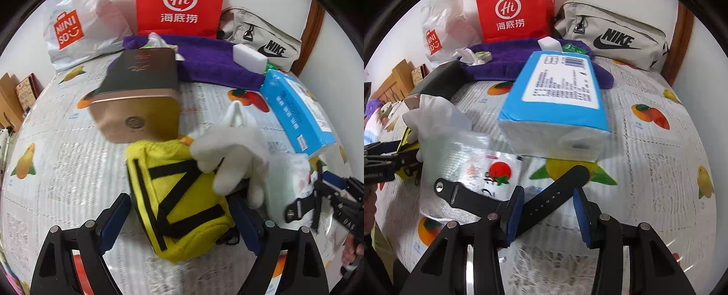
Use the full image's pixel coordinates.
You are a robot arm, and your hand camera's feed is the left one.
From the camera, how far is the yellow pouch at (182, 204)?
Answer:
approximately 105 mm
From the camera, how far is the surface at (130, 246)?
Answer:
approximately 98 mm
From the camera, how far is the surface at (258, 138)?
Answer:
approximately 88 mm
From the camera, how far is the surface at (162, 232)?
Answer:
approximately 91 mm
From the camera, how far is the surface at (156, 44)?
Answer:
approximately 172 mm
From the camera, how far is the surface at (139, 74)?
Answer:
approximately 107 mm
